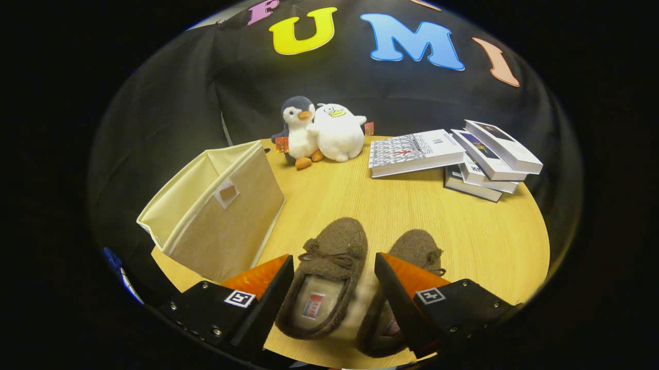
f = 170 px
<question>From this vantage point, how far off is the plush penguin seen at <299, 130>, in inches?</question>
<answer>17.9 in.</answer>
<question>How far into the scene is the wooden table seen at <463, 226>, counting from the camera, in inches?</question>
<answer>10.1 in.</answer>
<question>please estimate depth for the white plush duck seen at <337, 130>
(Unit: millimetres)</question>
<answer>443 mm.</answer>
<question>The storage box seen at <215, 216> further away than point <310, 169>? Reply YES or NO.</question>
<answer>NO.</answer>
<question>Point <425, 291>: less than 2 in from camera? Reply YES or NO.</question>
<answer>NO.</answer>
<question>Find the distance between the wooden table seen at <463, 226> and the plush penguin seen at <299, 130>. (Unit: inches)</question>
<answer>19.5 in.</answer>
